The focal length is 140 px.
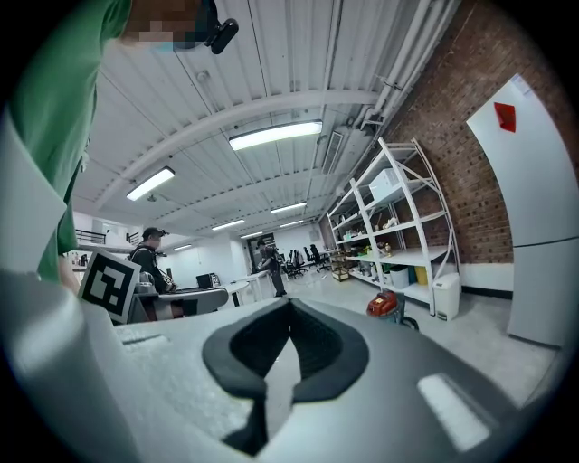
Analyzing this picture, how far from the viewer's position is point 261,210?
16.472 feet

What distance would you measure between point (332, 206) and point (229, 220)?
4.09 meters

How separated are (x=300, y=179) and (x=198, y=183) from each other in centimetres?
230.8

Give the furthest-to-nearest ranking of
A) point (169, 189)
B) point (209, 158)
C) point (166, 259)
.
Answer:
point (166, 259) → point (169, 189) → point (209, 158)

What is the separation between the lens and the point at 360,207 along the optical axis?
2.08 meters

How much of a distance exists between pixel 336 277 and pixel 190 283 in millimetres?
5718

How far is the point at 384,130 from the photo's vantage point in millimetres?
1659

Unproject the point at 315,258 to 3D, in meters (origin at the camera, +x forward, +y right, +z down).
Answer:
(5.463, 0.973, 1.149)

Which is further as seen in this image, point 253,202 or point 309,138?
point 253,202

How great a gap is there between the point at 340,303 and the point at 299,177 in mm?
2803

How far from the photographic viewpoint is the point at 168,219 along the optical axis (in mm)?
3108

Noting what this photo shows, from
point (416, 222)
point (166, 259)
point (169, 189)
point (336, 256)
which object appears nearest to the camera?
point (416, 222)

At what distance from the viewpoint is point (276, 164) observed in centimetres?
267.4

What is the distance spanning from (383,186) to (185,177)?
3.31 metres

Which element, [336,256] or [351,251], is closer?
[351,251]

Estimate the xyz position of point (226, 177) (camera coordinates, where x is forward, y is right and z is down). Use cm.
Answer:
(263.4, -138.0, -111.8)

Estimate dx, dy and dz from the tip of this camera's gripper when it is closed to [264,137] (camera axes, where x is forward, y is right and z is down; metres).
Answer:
(1.400, -0.331, -1.216)

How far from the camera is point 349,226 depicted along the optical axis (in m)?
3.97

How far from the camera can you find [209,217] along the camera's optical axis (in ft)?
13.88

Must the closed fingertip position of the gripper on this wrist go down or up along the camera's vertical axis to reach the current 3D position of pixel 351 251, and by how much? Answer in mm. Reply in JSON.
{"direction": "down", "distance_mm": 465}

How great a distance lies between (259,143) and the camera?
1570mm

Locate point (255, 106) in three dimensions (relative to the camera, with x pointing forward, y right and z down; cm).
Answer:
(122.9, -41.7, -144.0)

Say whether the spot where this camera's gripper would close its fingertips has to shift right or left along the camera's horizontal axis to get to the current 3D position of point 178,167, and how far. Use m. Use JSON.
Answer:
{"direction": "left", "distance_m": 1.967}

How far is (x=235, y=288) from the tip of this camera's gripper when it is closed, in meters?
2.06

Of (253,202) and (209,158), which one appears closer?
(209,158)

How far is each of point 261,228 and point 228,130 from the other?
3976 millimetres

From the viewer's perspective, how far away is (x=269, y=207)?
499.3 centimetres
